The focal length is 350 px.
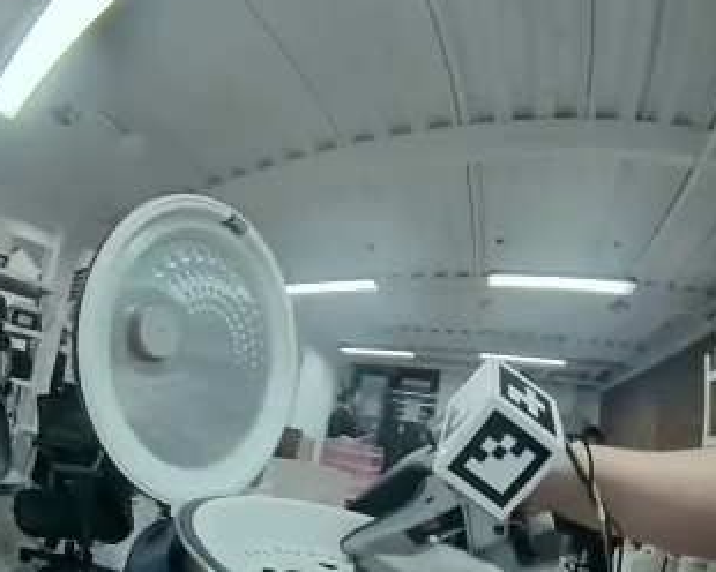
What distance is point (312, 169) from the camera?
2.750 m

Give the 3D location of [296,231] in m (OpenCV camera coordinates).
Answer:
(-0.582, -0.551, 3.606)

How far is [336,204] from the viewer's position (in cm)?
316.0

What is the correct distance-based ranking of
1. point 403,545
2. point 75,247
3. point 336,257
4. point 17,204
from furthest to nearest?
1. point 336,257
2. point 75,247
3. point 17,204
4. point 403,545

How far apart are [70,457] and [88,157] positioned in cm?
237.6

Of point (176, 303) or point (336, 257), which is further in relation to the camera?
point (336, 257)

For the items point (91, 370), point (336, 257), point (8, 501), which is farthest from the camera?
point (336, 257)

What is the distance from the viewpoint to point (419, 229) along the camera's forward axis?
3.422 metres

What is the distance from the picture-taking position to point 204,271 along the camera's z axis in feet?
0.950

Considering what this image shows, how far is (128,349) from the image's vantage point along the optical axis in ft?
0.648

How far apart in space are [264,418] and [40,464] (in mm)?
2177

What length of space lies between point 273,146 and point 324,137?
1.196 feet

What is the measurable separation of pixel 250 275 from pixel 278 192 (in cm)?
281.3

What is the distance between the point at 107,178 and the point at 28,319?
4.695ft

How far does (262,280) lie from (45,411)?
7.542 feet

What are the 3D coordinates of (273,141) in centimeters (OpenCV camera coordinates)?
(-52.0, -102.7, 247.8)

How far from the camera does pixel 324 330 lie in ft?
17.915

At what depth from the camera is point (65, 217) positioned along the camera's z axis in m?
2.826

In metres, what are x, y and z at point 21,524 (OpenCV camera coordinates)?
(-1.304, 0.925, 0.719)

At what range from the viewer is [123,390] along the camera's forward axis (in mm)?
186

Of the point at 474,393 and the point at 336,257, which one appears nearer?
the point at 474,393

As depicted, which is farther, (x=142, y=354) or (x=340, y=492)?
(x=340, y=492)

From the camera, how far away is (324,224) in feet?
11.410
